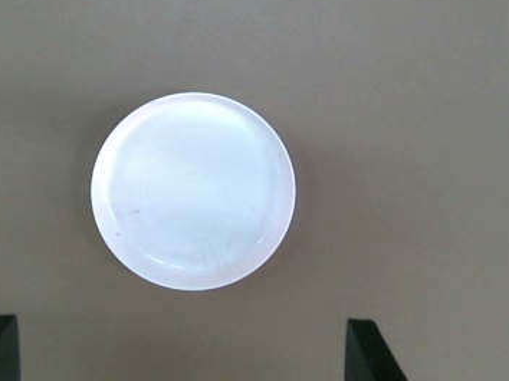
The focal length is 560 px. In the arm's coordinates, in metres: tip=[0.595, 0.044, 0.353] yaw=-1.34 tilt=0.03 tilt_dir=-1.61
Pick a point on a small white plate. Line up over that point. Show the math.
Small white plate: at (193, 174)
Spot straight below the gripper: (195, 147)
Error right in the picture ≈ -0.002 m
Error up in the picture ≈ -0.026 m
Picture right, in the arm's axes = (cos(yaw), sin(yaw)) = (cos(-1.34), sin(-1.34)) = (0.229, -0.973)
Picture up, in the arm's axes = (-sin(yaw), cos(yaw)) = (0.973, 0.229)
Move = error right · picture right + error up · picture up = -0.002 · (0.229, -0.973) + (-0.026) · (0.973, 0.229) = (-0.026, -0.004) m
Target = tip + move = (0.595, 0.044) + (-0.026, -0.004) = (0.569, 0.040) m
Length of the move = √((-0.026)² + (-0.004)²) = 0.026 m
Lined up already (within 0.02 m)? 0.026 ≥ 0.02, so no
